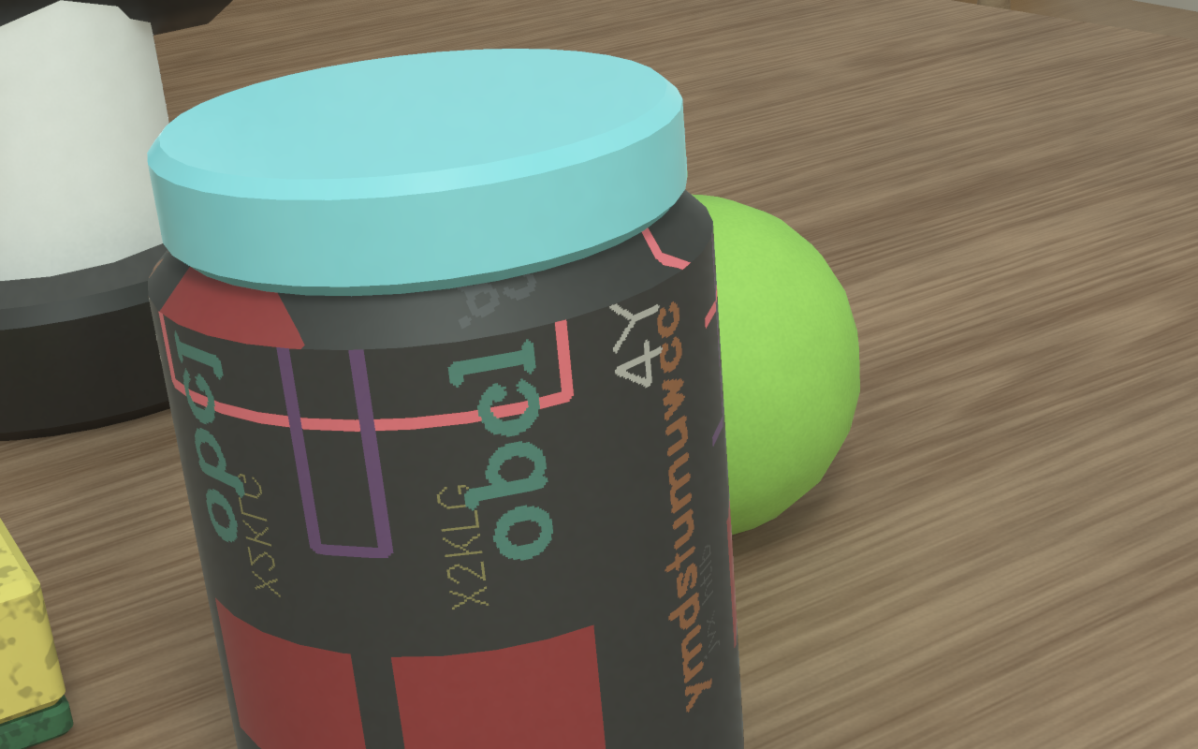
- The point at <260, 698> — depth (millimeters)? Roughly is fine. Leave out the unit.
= 240
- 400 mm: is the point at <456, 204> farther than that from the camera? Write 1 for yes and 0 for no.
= 0
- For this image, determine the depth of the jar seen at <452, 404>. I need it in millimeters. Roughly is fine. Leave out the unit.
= 209
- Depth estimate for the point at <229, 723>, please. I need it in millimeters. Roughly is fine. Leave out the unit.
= 304
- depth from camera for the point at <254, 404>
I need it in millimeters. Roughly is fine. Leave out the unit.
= 215
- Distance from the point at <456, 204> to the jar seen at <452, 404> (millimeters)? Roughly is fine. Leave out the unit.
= 25
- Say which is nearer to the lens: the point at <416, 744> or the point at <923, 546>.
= point at <416, 744>
